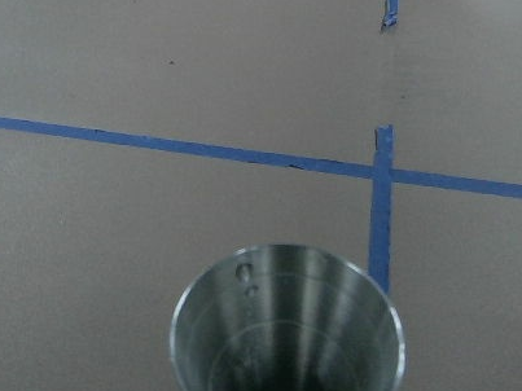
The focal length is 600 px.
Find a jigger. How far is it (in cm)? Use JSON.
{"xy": [289, 348], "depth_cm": 15.7}
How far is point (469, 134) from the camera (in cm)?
35.1
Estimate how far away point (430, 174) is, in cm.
32.6
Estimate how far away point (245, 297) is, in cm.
14.6
